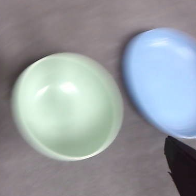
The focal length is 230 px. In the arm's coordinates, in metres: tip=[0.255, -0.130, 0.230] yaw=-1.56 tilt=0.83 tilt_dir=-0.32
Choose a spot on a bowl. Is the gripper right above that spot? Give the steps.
Bowl: pixel (67, 105)
Spot straight below the gripper: (26, 171)
Error right in the picture ≈ 0.050 m
Error up in the picture ≈ 0.091 m
Picture right, in the arm's axes = (cos(yaw), sin(yaw)) = (cos(-1.56), sin(-1.56)) = (0.011, -1.000)
Picture up, in the arm's axes = (-sin(yaw), cos(yaw)) = (1.000, 0.011)
Move = error right × picture right + error up × picture up = 0.050 × (0.011, -1.000) + 0.091 × (1.000, 0.011) = (0.092, -0.049) m
New position = tip + move = (0.255, -0.130) + (0.092, -0.049) = (0.347, -0.179) m
Distance to move = √(0.092² + (-0.049)²) = 0.104 m
Lined up (within 0.02 m)? 0.104 ≥ 0.02, so no
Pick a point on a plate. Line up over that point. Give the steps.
Plate: pixel (175, 83)
Spot straight below the gripper: (26, 171)
Error right in the picture ≈ 0.246 m
Error up in the picture ≈ 0.151 m
Picture right, in the arm's axes = (cos(yaw), sin(yaw)) = (cos(-1.56), sin(-1.56)) = (0.011, -1.000)
Picture up, in the arm's axes = (-sin(yaw), cos(yaw)) = (1.000, 0.011)
Move = error right × picture right + error up × picture up = 0.246 × (0.011, -1.000) + 0.151 × (1.000, 0.011) = (0.154, -0.244) m
New position = tip + move = (0.255, -0.130) + (0.154, -0.244) = (0.409, -0.374) m
Distance to move = √(0.154² + (-0.244)²) = 0.289 m
Lined up before the move (within 0.02 m)? 0.289 ≥ 0.02, so no
